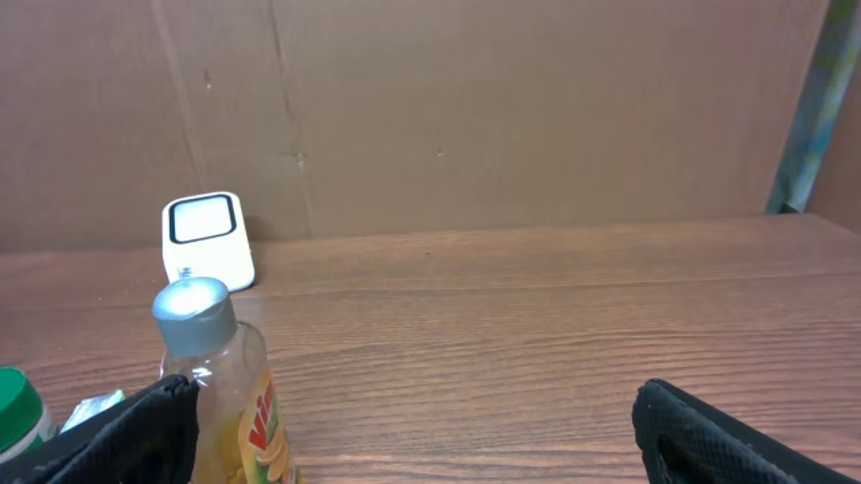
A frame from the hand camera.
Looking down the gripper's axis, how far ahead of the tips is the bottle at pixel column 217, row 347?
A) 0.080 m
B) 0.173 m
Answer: A) 0.080 m
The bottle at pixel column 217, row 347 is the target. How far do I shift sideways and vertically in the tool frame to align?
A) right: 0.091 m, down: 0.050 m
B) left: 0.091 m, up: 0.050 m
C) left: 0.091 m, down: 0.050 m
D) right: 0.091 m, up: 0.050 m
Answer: C) left: 0.091 m, down: 0.050 m
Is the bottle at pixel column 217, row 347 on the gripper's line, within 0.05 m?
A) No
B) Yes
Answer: A) No
